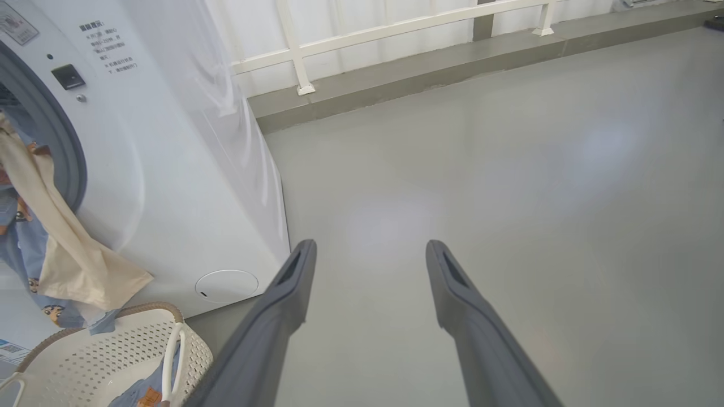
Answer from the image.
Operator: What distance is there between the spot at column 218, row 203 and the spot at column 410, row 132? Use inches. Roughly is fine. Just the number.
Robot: 27
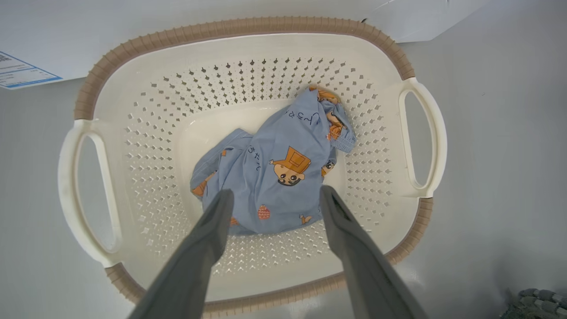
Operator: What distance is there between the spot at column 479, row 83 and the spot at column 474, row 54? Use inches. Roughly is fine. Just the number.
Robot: 2
